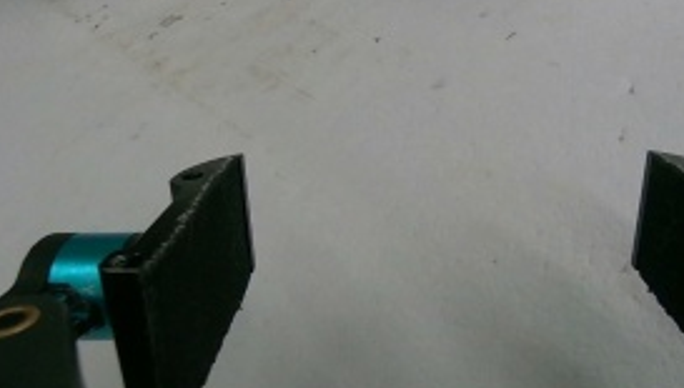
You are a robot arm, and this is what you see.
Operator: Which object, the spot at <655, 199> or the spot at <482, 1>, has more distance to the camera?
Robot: spot at <482, 1>
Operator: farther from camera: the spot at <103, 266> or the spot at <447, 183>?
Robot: spot at <447, 183>
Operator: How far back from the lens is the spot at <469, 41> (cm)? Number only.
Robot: 17.3
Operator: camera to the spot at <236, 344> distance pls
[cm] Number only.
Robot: 12.3
